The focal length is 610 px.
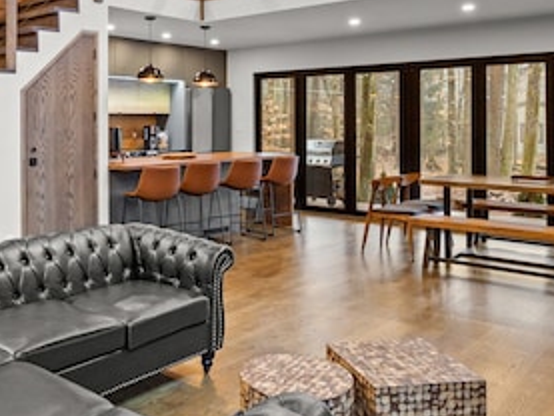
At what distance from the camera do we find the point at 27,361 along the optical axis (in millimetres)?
2363

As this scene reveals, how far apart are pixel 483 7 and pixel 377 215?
2.52 metres

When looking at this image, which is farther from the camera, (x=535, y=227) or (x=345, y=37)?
(x=345, y=37)

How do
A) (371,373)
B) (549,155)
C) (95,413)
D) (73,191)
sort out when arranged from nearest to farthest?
1. (95,413)
2. (371,373)
3. (73,191)
4. (549,155)

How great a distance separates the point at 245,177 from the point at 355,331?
9.38 feet

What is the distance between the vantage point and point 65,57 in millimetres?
5135

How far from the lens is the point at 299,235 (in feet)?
24.6

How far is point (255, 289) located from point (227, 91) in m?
5.30

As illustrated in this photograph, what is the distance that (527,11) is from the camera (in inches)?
279

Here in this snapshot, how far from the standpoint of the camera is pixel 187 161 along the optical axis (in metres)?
6.43

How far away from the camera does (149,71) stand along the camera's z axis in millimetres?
6871

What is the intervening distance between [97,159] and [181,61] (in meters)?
3.93

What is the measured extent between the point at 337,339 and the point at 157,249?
4.31 feet

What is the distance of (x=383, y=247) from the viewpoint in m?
6.83

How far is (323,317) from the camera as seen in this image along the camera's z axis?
173 inches

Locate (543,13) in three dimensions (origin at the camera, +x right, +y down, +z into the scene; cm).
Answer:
(295, -224, 729)

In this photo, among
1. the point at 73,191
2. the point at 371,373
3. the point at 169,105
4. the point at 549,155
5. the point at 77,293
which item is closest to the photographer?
the point at 371,373

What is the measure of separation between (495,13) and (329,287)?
4005 millimetres

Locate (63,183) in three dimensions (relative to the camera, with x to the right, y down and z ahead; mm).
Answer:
(-1948, -221, 5274)

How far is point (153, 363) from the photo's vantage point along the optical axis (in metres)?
2.96

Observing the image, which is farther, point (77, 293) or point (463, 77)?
point (463, 77)

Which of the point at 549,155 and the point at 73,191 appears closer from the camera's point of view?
the point at 73,191

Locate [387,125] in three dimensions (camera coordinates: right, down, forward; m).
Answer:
(1.48, -1.19, 8.79)
